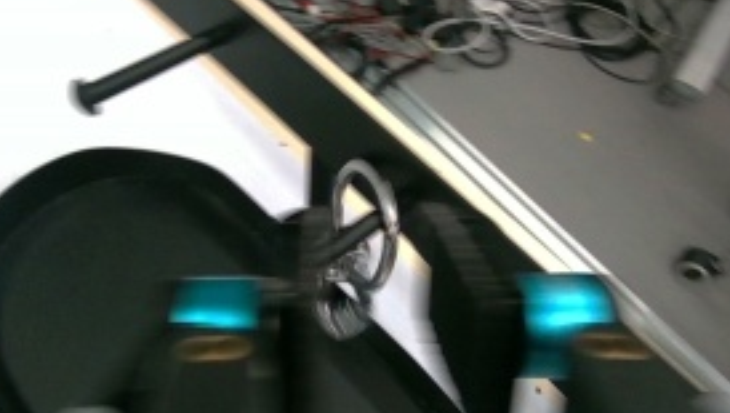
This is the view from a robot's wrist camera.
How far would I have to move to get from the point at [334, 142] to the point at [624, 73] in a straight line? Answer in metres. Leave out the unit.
1.57

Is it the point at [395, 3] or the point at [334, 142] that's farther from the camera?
point at [395, 3]

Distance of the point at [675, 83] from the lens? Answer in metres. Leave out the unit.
1.47

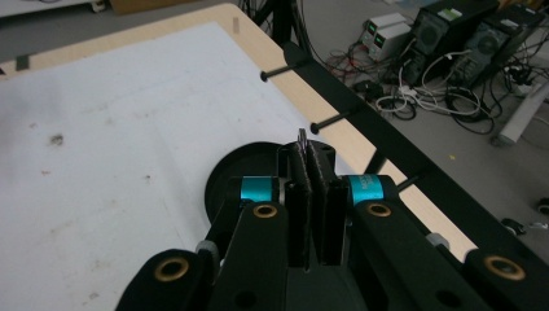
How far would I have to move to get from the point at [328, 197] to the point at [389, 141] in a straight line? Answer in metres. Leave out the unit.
0.14

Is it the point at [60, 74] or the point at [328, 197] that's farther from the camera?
point at [60, 74]

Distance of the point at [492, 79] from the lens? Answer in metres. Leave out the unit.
1.64

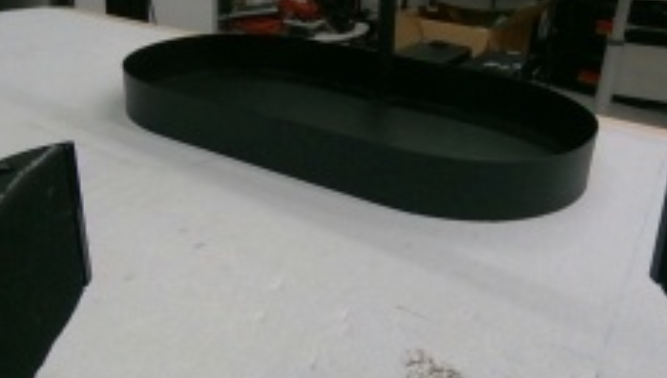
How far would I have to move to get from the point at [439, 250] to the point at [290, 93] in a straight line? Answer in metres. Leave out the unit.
0.22

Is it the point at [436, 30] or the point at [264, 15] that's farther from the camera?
point at [264, 15]

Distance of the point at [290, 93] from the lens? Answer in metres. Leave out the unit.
0.44

